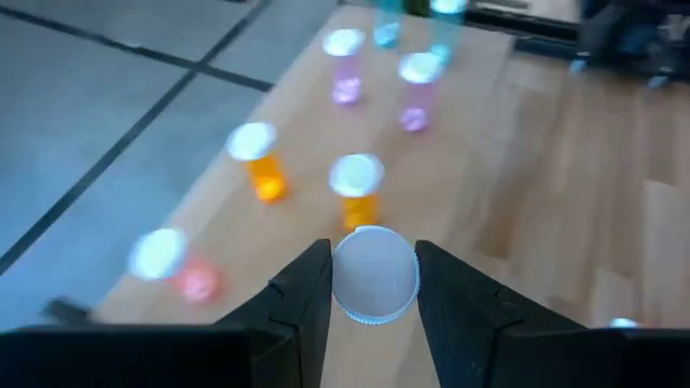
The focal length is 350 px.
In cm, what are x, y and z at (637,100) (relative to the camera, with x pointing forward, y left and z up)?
(49.3, -41.5, 13.8)

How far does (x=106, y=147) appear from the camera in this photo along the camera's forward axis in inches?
66.38

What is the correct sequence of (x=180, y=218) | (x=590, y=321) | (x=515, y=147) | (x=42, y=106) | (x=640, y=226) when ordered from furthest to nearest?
(x=42, y=106)
(x=515, y=147)
(x=640, y=226)
(x=590, y=321)
(x=180, y=218)

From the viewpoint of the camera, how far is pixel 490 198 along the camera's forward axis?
0.424 meters

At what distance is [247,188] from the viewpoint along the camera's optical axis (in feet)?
0.905

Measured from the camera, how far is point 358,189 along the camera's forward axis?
0.644 ft

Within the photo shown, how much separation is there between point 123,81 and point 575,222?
7.533 ft

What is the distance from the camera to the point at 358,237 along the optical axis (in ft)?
0.341

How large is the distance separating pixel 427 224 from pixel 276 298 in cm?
19.3

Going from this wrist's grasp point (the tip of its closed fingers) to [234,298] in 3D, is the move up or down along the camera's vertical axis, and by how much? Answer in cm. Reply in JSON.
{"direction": "down", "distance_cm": 4.7}

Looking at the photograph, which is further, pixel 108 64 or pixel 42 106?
pixel 108 64

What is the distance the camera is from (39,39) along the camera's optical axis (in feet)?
7.328

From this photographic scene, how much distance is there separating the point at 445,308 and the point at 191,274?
0.553 ft

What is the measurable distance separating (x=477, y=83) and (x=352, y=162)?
185 mm

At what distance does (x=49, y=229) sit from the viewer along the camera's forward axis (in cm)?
143.4

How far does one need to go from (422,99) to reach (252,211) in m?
0.157

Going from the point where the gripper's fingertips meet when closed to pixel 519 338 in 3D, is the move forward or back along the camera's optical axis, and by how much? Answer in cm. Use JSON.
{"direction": "back", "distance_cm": 5.6}

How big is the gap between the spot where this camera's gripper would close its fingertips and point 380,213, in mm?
146

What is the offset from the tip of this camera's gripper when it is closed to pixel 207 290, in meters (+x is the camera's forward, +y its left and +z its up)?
(0.113, 0.100, -0.041)

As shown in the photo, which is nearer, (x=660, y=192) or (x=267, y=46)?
(x=660, y=192)

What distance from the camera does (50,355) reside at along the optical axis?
0.111ft

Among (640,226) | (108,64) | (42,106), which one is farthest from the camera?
(108,64)

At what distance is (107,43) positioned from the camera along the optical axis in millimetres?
2197

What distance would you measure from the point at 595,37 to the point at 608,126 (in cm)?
16.1

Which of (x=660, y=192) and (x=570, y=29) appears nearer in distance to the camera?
(x=660, y=192)

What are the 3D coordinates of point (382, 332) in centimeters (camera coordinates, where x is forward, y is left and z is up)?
(21.2, -2.1, -8.2)

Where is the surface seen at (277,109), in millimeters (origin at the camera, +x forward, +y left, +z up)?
(322, 64, 81)
